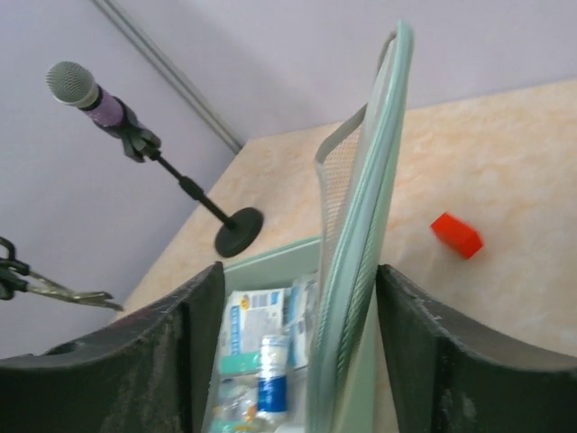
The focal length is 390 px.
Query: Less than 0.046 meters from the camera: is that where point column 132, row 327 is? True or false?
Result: false
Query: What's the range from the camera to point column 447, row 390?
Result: 0.074 meters
